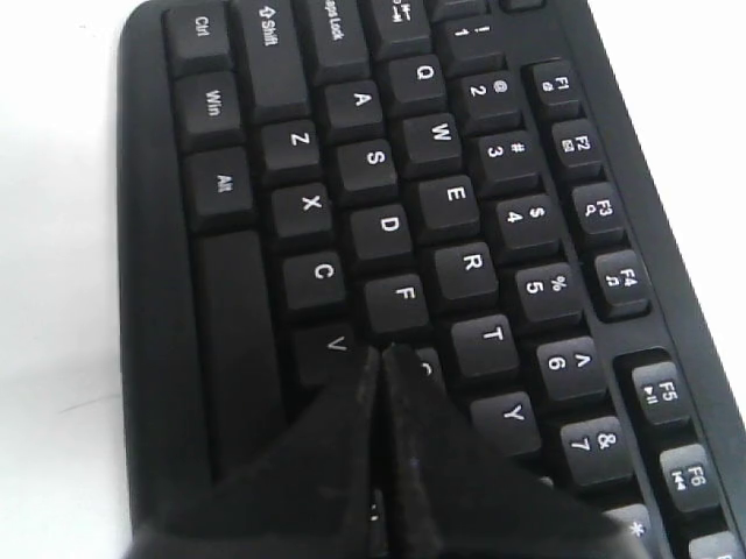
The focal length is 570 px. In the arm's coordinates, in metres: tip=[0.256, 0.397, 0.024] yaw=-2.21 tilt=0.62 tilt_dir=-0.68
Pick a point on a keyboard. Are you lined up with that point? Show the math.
Keyboard: at (353, 174)
Going straight down, the gripper lands at: (374, 417)
Offset right in the image ≈ -0.007 m
Offset up in the image ≈ 0.062 m
Image right, in the arm's axes = (cos(yaw), sin(yaw)) = (cos(-2.21), sin(-2.21)) = (-0.597, -0.803)
Image up, in the arm's axes = (-sin(yaw), cos(yaw)) = (0.803, -0.597)
Move = offset right × image right + offset up × image up = -0.007 × (-0.597, -0.803) + 0.062 × (0.803, -0.597) = (0.054, -0.031) m
Goal = tip + move = (0.256, 0.397) + (0.054, -0.031) = (0.310, 0.366) m
Distance to move = √(0.054² + (-0.031)²) = 0.062 m
Lined up (within 0.02 m)? 0.062 ≥ 0.02, so no
